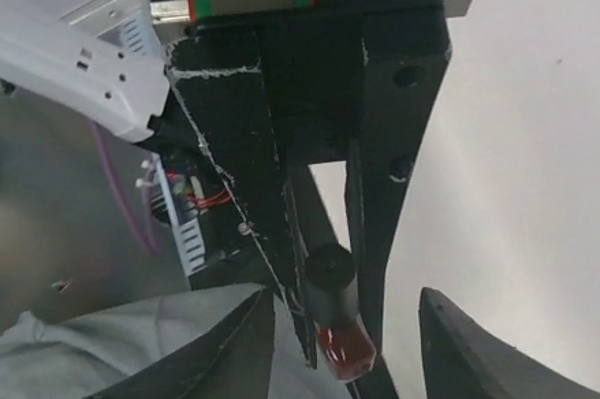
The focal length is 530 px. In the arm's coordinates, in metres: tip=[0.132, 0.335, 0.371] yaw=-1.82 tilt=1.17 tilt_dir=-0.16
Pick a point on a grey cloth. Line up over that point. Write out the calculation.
Grey cloth: at (32, 368)
Spot straight below the gripper: (358, 309)
Error right in the picture: about -0.353 m
Error up in the picture: about -0.004 m
Picture right, in the arm's axes = (cos(yaw), sin(yaw)) = (cos(-1.82), sin(-1.82)) = (-0.247, -0.969)
Picture up, in the arm's axes = (-sin(yaw), cos(yaw)) = (0.969, -0.247)
Move = error right * picture right + error up * picture up = -0.353 * (-0.247, -0.969) + (-0.004) * (0.969, -0.247) = (0.083, 0.343) m
Goal = tip + move = (0.132, 0.335) + (0.083, 0.343) = (0.215, 0.678) m
Distance to move = sqrt(0.083^2 + 0.343^2) = 0.353 m
Already lined up (within 0.02 m)? 0.353 >= 0.02, so no
